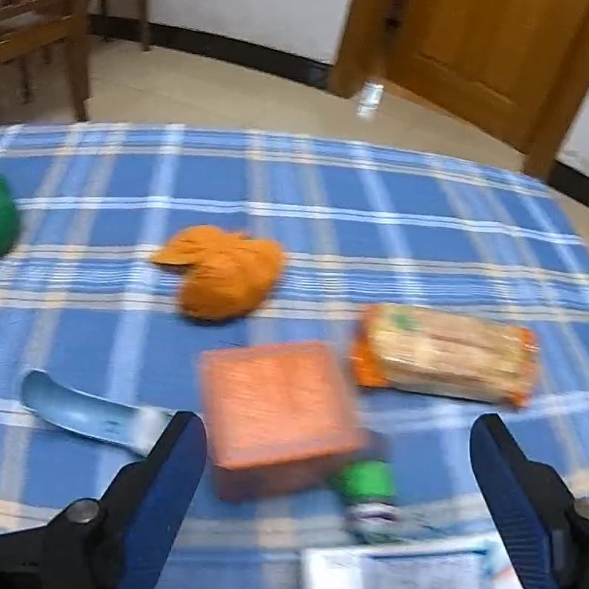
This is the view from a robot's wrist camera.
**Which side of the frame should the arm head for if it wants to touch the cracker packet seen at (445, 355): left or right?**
right

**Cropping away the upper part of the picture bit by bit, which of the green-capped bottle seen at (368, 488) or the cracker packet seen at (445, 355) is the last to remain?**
the green-capped bottle

